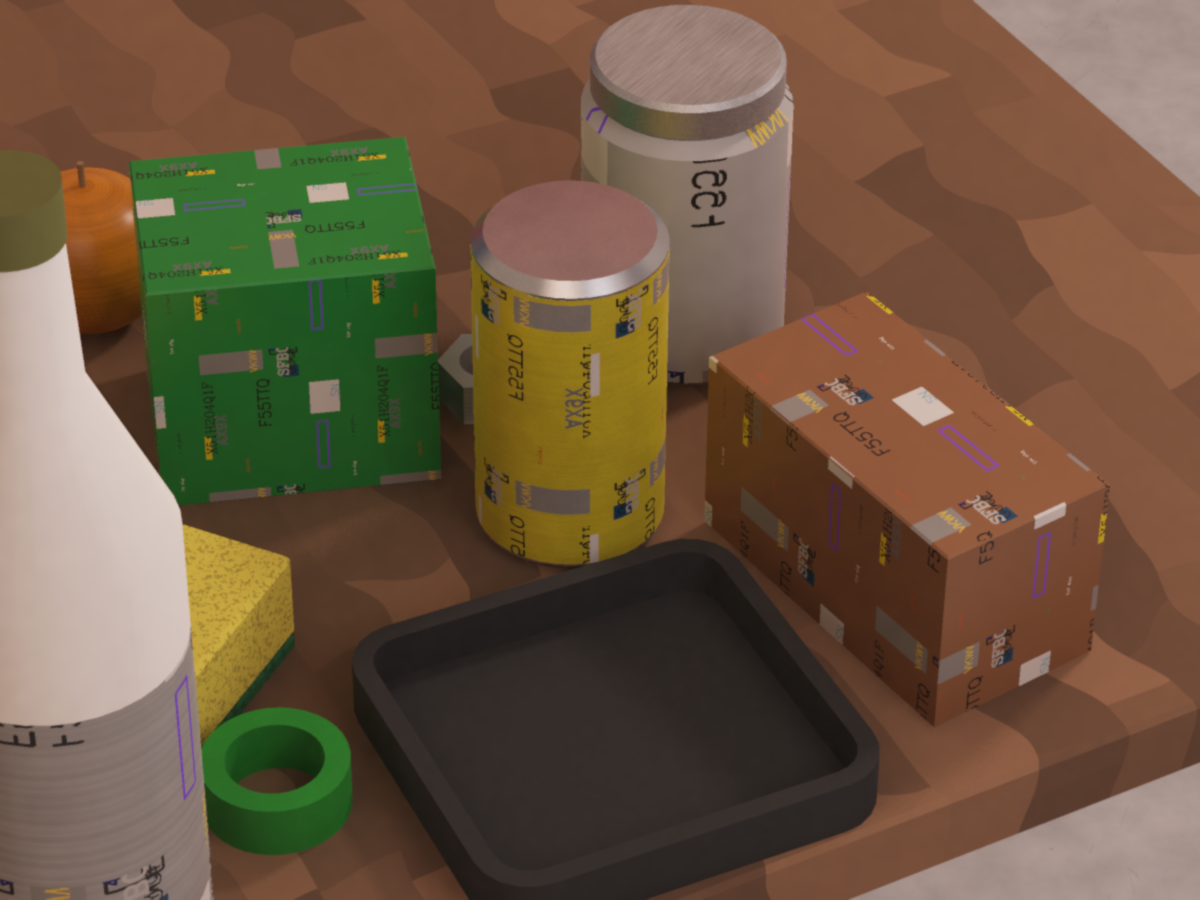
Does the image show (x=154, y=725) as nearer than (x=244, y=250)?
Yes

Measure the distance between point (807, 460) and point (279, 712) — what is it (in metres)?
0.192

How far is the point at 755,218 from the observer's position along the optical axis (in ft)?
4.399

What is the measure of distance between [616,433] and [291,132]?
0.305 metres

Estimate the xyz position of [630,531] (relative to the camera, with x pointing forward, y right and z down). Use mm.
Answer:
(1297, 10, 28)

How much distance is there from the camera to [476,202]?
147.6cm

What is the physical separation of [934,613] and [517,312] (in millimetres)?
168

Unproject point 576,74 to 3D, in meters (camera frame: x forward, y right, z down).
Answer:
(1.548, -0.010, -0.154)

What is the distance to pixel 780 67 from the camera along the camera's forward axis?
1326mm

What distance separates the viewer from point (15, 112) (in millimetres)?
1524

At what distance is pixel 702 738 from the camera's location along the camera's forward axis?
1231 millimetres

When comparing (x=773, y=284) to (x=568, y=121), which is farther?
(x=568, y=121)

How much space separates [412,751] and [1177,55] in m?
2.092

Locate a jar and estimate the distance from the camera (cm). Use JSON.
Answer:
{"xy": [699, 165], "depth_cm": 131.6}

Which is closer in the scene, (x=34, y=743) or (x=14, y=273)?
(x=14, y=273)

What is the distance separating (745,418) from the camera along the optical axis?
1271 mm

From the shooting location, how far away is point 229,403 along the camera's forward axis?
1303mm

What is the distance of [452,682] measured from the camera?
4.107ft
